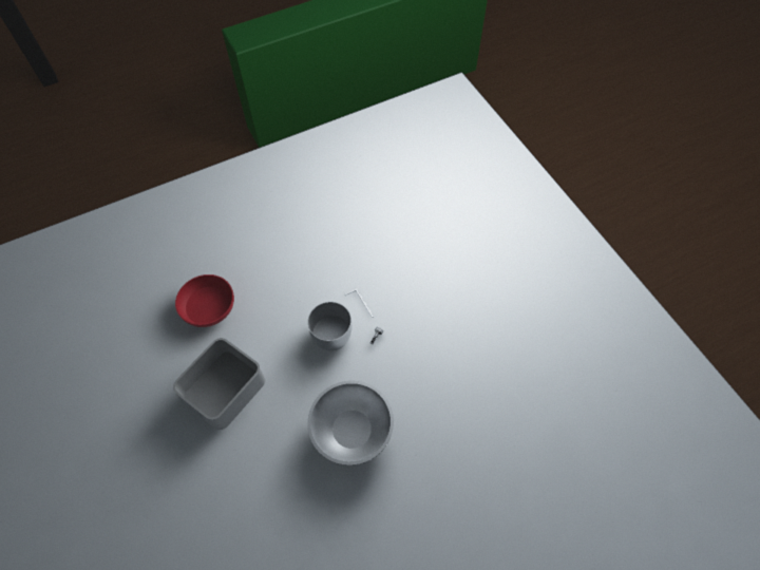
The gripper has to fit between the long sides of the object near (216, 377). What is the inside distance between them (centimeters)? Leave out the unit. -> 8.4
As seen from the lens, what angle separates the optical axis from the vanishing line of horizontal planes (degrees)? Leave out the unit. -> 60
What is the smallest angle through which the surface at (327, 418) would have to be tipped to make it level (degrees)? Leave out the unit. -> 38
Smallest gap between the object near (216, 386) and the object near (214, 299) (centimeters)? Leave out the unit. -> 4.1
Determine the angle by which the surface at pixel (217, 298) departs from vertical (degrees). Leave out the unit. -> 90
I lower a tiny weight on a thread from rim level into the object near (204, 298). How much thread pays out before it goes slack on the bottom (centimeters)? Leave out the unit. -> 2.2
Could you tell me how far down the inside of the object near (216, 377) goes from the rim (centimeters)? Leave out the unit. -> 4.5
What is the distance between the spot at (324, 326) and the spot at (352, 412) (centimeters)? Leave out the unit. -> 14.9
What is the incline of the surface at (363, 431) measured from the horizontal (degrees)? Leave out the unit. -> 0
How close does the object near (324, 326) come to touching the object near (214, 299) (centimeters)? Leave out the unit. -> 13.1
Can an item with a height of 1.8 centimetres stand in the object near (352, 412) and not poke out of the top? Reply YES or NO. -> YES
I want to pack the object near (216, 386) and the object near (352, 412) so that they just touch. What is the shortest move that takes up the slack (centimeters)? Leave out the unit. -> 9.4
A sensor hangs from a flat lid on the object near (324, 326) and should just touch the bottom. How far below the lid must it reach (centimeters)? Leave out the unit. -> 4.1
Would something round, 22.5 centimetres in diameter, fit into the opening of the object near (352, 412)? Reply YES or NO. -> NO
